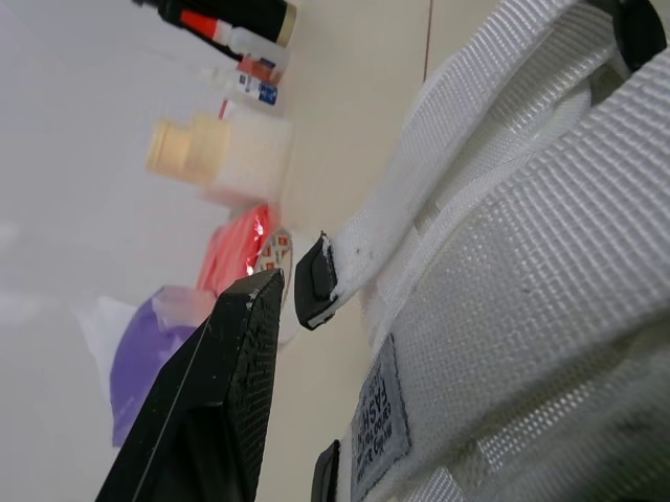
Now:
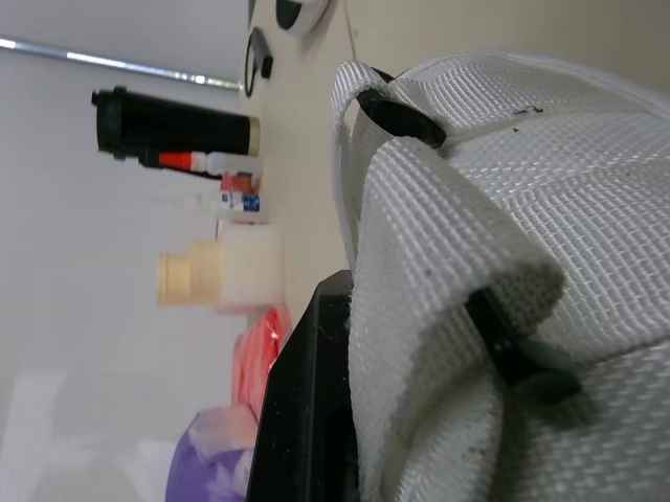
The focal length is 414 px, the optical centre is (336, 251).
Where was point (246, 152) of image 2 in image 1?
[275, 39]
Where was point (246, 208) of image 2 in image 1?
[261, 98]
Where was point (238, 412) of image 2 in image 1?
[203, 296]
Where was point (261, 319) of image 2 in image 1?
[249, 213]
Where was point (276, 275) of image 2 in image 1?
[277, 173]
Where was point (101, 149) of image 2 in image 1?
out of view
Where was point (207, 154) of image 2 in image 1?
[234, 27]
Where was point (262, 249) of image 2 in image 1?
[270, 142]
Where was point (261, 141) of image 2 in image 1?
[292, 33]
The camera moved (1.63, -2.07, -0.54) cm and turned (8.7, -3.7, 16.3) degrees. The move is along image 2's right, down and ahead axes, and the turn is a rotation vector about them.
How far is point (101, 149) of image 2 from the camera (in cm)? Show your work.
Match in image 1: out of view, so can't triangulate
Estimated depth ≈ 44.6 cm
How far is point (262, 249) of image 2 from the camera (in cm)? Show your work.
Match in image 1: (270, 142)
Lens distortion: small
Corrected for the turn = (270, 142) rotated by (-8.7, 3.7, -16.3) degrees = (280, 225)
Shift in y = 225 − 249 = -24 px
Pixels from centre = 225 − 251 = -26 px
Depth = (focal length × move down − pixels from centre × move ahead) ÷ shift = (414 × (-2.07) − (-26) × (-0.54)) ÷ (-24) = (-856.98 − 14.04) ÷ (-24) = -871.02 ÷ (-24) = 36.3 cm
